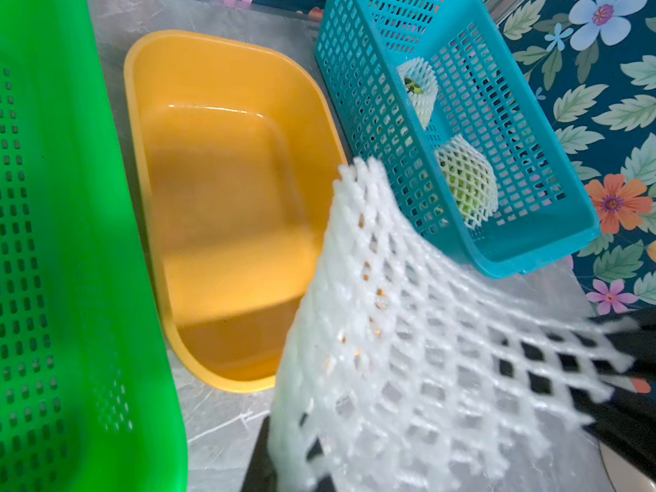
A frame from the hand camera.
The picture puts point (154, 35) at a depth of 23 cm.
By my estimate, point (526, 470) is 38 cm from the camera.
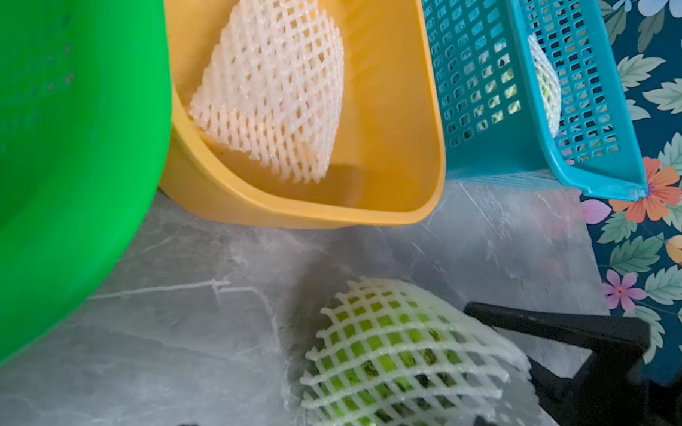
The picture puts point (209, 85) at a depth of 19 cm.
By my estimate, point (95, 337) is 16 cm from the camera.
